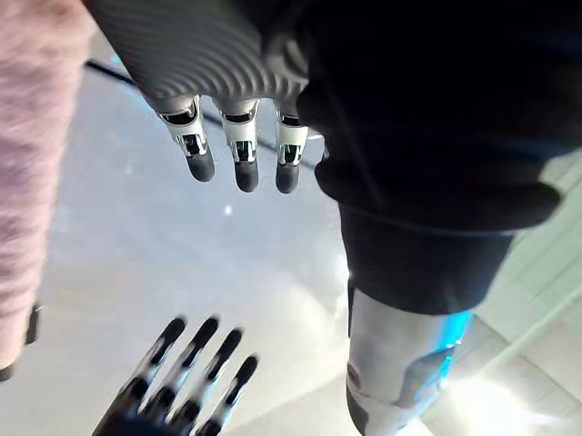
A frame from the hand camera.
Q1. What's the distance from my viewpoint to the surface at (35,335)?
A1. 21.5 cm

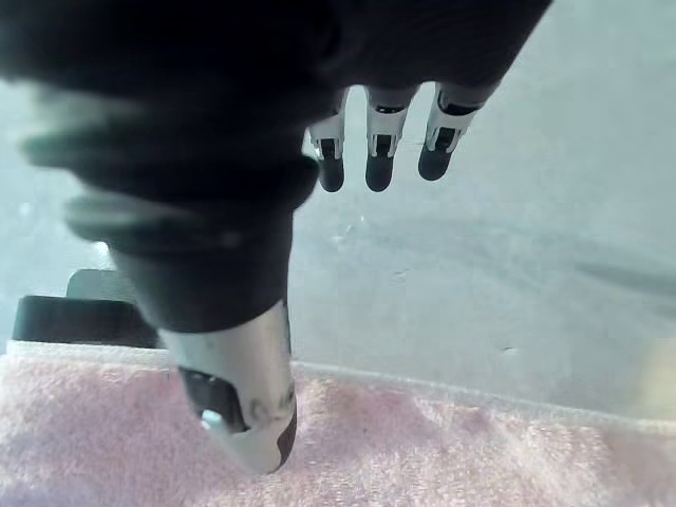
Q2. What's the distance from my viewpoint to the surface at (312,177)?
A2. 6.4 cm

